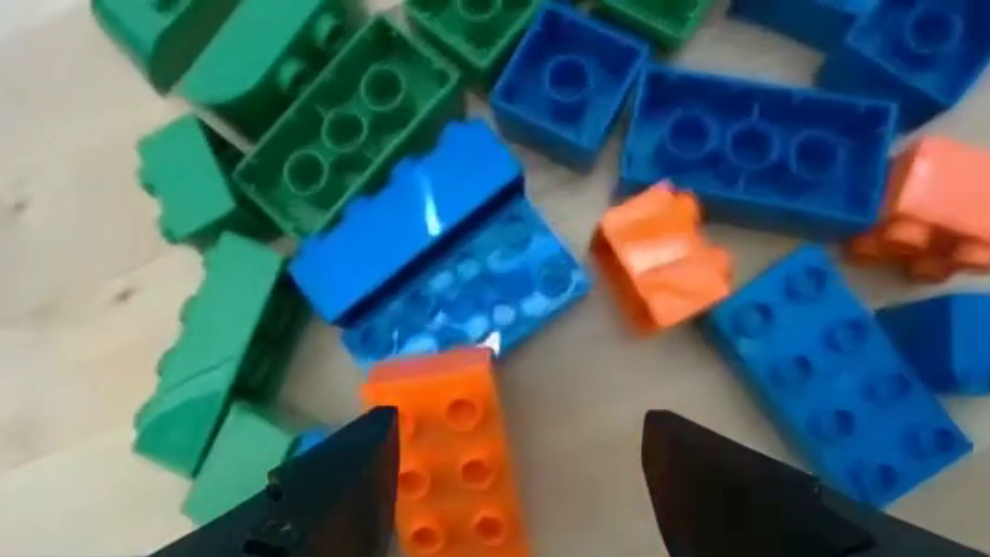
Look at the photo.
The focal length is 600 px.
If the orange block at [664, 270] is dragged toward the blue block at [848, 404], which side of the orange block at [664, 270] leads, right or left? Right
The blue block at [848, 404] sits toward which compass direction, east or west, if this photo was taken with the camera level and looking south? West
